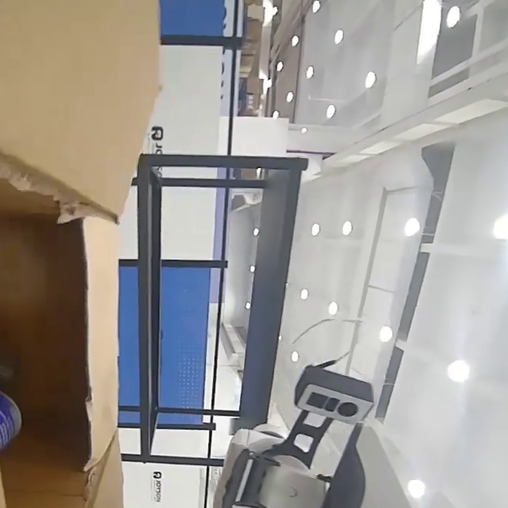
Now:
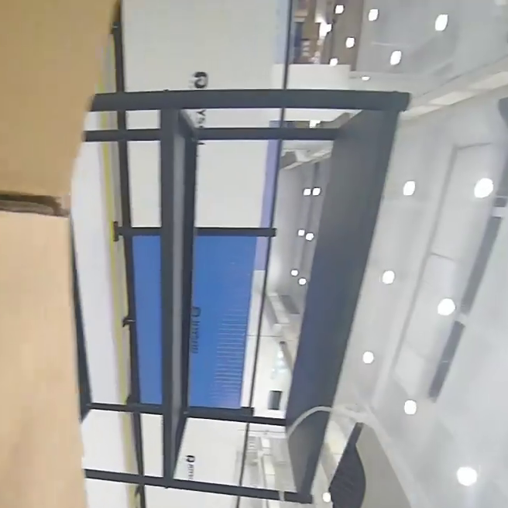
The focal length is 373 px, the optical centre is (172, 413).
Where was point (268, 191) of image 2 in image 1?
[218, 230]
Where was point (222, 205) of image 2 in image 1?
[183, 240]
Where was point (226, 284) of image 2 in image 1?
[188, 311]
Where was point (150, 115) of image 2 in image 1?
hidden
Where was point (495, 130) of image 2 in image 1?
[420, 175]
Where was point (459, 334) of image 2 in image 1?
[399, 358]
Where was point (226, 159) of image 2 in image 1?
[185, 203]
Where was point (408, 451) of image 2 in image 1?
hidden
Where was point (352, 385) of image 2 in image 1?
hidden
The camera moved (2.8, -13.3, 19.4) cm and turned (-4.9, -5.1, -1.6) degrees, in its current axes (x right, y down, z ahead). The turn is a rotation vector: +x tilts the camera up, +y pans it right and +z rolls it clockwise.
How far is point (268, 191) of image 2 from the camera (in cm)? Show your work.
Same point in image 1: (218, 230)
Lens distortion: small
With the camera's turn undone = (218, 230) rotated by (4.9, 5.1, 1.6) degrees = (261, 187)
Disparity in x = 261 - 268 = -7 px, too small to triangulate
Estimated depth ~ 248.6 cm
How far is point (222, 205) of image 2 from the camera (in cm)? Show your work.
Same point in image 1: (183, 240)
Lens distortion: small
With the camera's turn undone = (183, 240) rotated by (4.9, 5.1, 1.6) degrees = (223, 199)
Disparity in y = 199 - 205 = -6 px, too small to triangulate
Estimated depth ~ 256.8 cm
